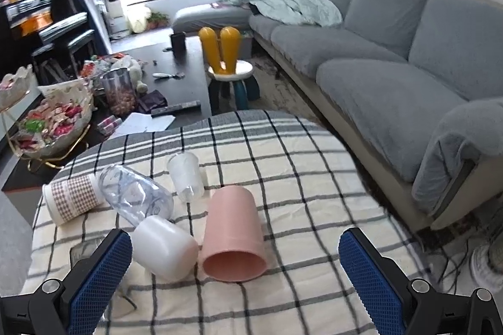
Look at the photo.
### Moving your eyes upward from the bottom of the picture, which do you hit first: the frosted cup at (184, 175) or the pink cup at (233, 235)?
The pink cup

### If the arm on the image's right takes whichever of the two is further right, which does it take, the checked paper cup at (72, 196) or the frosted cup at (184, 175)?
The frosted cup

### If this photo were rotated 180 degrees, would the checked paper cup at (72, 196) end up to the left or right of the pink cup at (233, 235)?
Right

